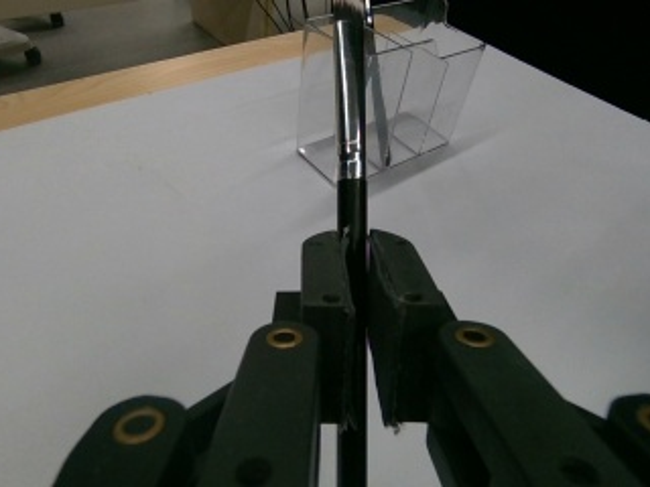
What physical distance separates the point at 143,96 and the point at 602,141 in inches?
16.53

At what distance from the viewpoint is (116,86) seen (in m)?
0.43

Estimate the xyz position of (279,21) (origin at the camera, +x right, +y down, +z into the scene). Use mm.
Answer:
(-172, -829, 1631)

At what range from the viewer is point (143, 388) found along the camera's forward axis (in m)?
0.21

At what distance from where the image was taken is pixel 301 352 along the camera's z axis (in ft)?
0.22

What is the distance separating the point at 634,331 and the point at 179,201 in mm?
296

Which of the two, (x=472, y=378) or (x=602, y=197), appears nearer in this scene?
(x=472, y=378)

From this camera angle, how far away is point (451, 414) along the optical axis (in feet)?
0.23

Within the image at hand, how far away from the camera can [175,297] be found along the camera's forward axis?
246 millimetres

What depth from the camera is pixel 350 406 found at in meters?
0.09

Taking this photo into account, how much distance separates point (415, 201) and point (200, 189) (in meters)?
0.15

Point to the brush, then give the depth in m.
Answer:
(348,122), 0.092 m

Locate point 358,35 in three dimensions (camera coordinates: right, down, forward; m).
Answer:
(0.007, -0.044, 0.094)

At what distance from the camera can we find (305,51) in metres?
0.29

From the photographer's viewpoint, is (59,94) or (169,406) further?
(59,94)

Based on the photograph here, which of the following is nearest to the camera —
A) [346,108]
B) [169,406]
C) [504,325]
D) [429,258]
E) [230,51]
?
[169,406]

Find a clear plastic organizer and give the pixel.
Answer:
(411, 96)

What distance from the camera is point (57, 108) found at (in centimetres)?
39.1

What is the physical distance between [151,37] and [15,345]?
1914 millimetres
